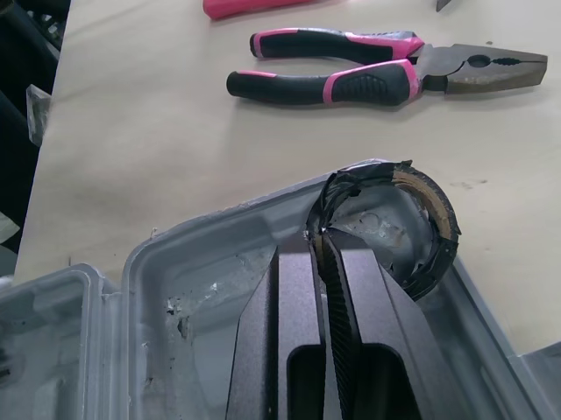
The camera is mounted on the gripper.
<question>From the viewpoint of this shot, is the tape roll at <436, 220> under 6.3 centimetres away?</question>
<answer>No</answer>
<question>How far does the tape roll at <436, 220> sit from the spot at pixel <22, 312> (centimetres)? A rough figure will do.</question>
<answer>16 centimetres</answer>
<question>What's the length of the vector from the spot at pixel <495, 54> to the spot at pixel <299, 205> (centimetres)? A rough figure will do.</question>
<answer>13 centimetres</answer>
<question>How far is the spot at pixel <339, 352> from where the picture was taken (centimetres)? A rough figure will do.</question>
<answer>7 centimetres</answer>
<question>For the log: distance between the spot at pixel <203, 204> and the spot at pixel <113, 224> (centimetres)? A rough figure will do.</question>
<answer>5 centimetres</answer>
<question>Which has the larger depth value, the spot at pixel <22, 312> or the spot at pixel <113, 224>?</question>
<answer>The spot at pixel <113, 224></answer>
<question>Which has more distance from the camera: the spot at pixel <14, 375> or the spot at pixel <495, 54>?</question>
<answer>The spot at pixel <495, 54></answer>
<question>what is distance of the spot at pixel <203, 204> to the camera
I need it in centimetres. A rough figure will do.</question>
<answer>17 centimetres</answer>
